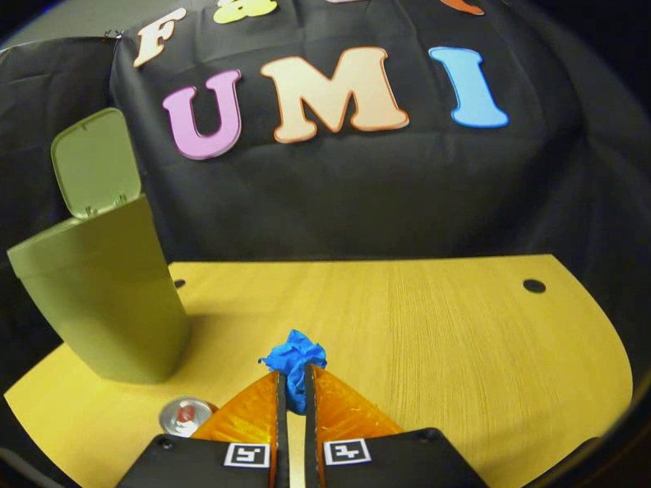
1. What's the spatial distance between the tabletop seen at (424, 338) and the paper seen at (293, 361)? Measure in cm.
~27.6 centimetres.
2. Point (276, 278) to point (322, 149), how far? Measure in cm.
~37.6 centimetres.
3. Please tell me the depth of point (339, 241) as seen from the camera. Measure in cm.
~73.5 centimetres.
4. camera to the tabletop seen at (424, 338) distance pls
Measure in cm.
~34.8 centimetres.
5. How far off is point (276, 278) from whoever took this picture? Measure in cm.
~59.2 centimetres.
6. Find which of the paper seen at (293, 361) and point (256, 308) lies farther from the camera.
Point (256, 308).
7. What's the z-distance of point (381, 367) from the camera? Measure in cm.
~30.9 centimetres.
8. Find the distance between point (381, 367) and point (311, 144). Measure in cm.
~58.2 centimetres.
